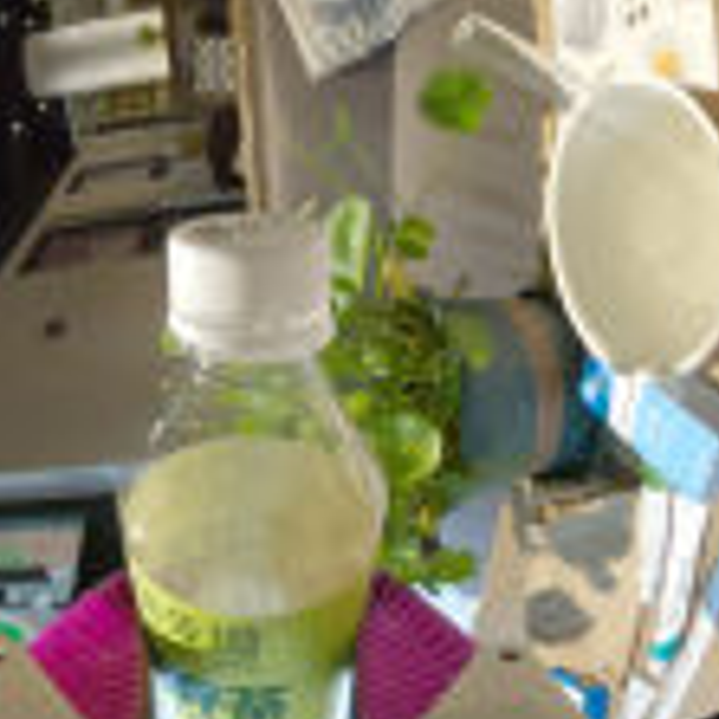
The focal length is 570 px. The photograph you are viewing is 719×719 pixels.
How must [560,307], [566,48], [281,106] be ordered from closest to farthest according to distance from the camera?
[566,48] → [560,307] → [281,106]

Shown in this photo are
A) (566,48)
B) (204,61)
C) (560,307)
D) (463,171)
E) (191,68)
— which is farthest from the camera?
(191,68)

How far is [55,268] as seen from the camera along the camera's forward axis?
3.245m

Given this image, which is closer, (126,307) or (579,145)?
(579,145)

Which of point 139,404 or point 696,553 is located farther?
point 139,404

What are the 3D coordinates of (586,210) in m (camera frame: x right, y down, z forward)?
(0.078, -0.049, 0.175)

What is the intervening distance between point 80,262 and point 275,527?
148.89 inches

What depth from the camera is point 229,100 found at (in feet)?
11.728

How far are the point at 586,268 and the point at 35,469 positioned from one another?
1880 millimetres

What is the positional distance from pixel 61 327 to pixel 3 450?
3.264ft

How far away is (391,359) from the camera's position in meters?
0.329

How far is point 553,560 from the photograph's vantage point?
0.371 metres

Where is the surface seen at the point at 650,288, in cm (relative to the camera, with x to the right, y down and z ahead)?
(9.3, -2.1, 16.0)

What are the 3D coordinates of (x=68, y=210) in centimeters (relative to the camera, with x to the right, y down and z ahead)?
(-247.0, -129.9, 429.3)

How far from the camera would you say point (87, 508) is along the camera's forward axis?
5.283ft

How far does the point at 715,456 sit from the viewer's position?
8.44 inches

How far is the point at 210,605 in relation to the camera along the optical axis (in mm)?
90

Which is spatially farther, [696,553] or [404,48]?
[404,48]

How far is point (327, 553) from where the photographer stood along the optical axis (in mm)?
94

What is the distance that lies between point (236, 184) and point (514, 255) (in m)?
3.395

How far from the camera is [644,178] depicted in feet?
0.515

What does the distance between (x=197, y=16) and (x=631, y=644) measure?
13.827 feet

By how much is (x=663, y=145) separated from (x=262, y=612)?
0.156 metres
